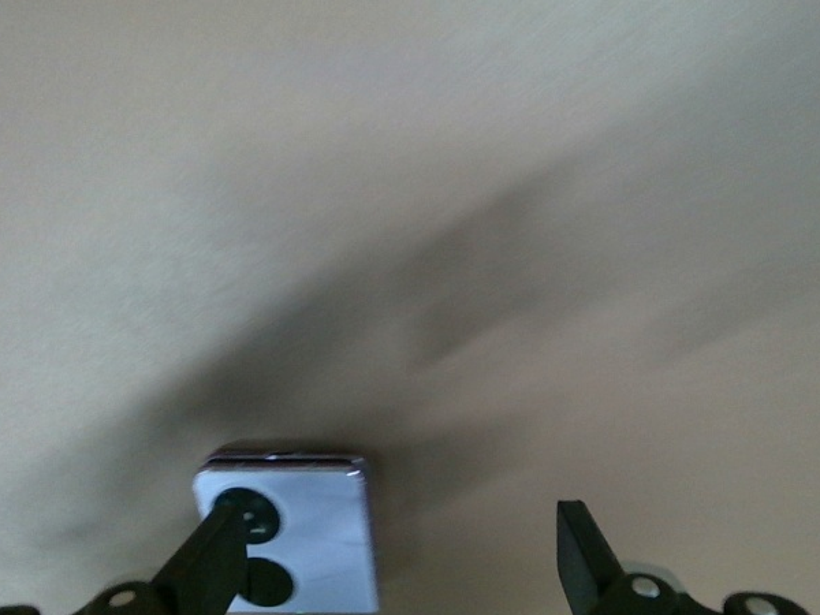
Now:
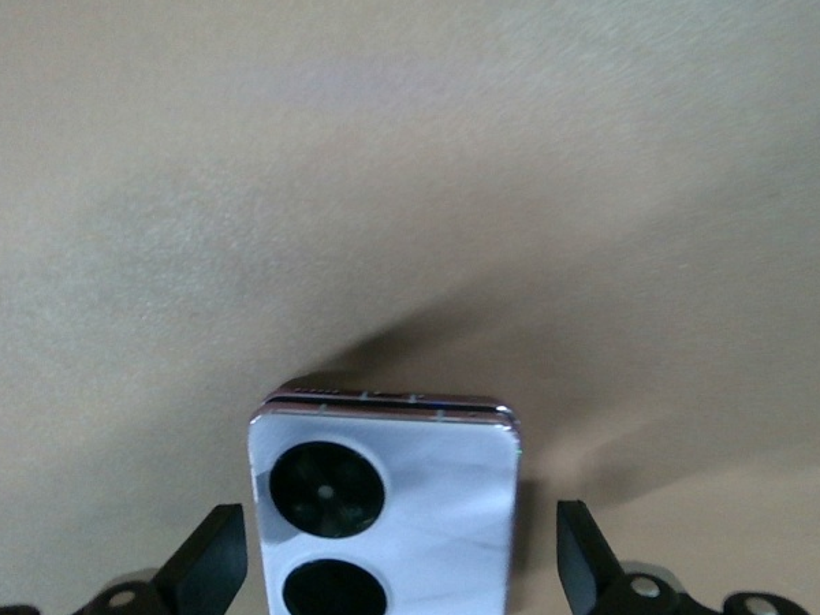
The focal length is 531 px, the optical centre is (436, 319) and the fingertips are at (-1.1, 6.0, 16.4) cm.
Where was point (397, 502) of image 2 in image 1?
[291, 520]
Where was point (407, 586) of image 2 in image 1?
[305, 572]
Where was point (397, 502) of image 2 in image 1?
[291, 520]
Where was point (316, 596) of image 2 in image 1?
[250, 581]
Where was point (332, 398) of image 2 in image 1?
[247, 458]
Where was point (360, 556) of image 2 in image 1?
[271, 555]
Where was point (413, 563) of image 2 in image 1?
[306, 557]
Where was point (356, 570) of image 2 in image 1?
[270, 563]
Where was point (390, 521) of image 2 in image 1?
[287, 532]
